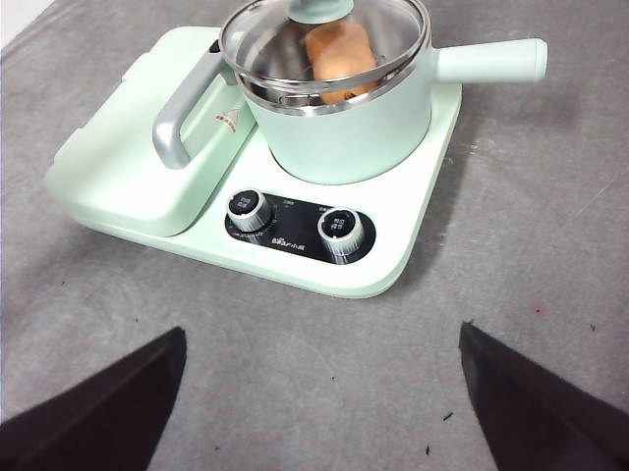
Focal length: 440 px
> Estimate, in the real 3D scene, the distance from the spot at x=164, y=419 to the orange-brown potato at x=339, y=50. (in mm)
Estimated: 301 millimeters.
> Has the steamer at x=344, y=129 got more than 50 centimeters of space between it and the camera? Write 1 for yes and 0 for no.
0
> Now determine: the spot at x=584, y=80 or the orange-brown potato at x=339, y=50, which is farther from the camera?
The farther one is the spot at x=584, y=80.
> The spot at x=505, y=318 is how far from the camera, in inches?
It's 13.3 inches away.
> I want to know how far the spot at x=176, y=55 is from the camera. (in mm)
484 millimeters or so.
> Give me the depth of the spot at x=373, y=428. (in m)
Looks like 0.317 meters.
